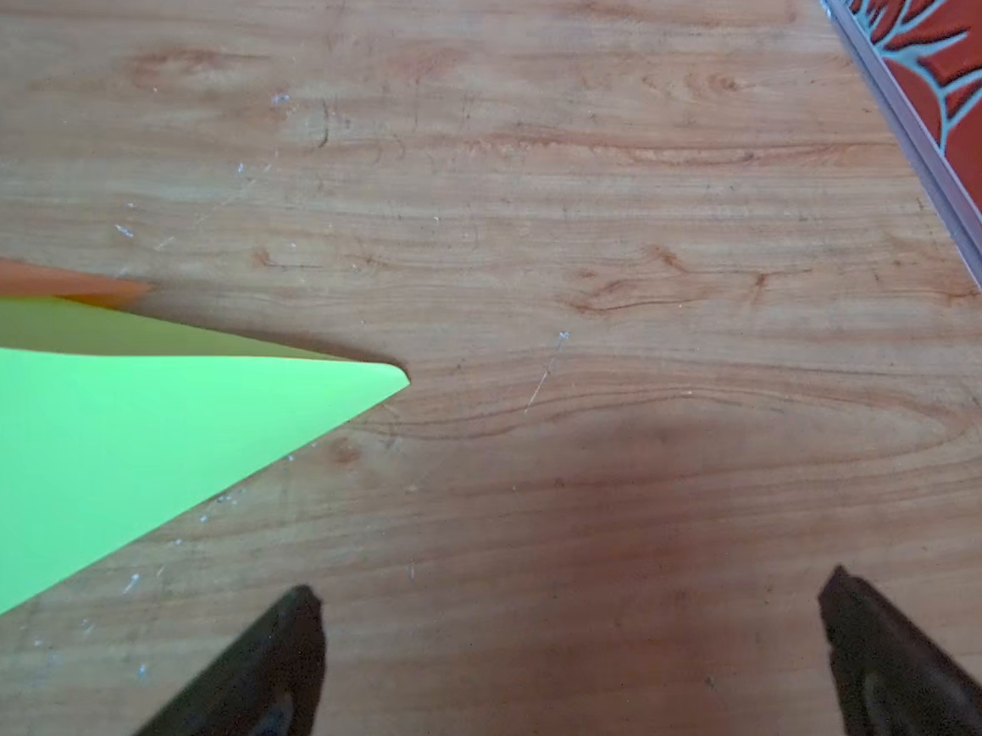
* **gripper advance to level with the green paper at [20, 457]:** 44 millimetres
* **left/right shift for the green paper at [20, 457]:** left: 137 millimetres
